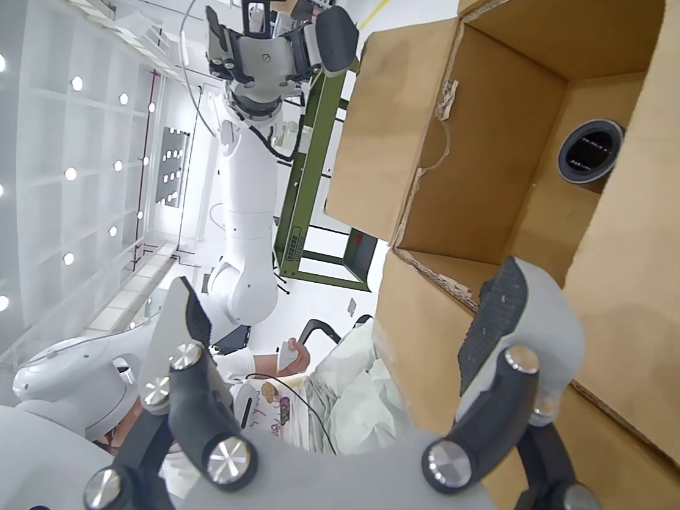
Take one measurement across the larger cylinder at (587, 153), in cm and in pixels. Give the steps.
Real size: about 5.2 cm
Edges: (576, 184), (601, 118)
Size in pixels = sqrt((601 - 576)^2 + (184 - 118)^2) = 71 px
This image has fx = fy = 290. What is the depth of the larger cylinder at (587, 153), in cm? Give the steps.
Distance from the camera = focal length * real size / size in pixels = 290 * 5.2 / 71 = 21.2 cm
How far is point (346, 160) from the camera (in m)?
0.372
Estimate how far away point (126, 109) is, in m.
5.393
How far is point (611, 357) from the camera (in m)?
0.120
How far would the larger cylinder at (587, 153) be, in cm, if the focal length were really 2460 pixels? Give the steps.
Distance from the camera = focal length * real size / size in pixels = 2460 * 5.2 / 71 = 180.2 cm
